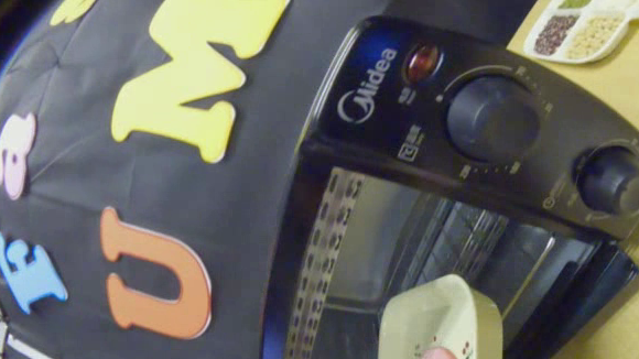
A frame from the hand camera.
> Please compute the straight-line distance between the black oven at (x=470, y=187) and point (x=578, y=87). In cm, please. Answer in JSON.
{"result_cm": 6.9}
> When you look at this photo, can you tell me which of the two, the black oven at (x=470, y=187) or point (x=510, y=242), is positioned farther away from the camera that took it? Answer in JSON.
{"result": "point (x=510, y=242)"}
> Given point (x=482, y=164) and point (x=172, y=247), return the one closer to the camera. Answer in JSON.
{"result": "point (x=482, y=164)"}
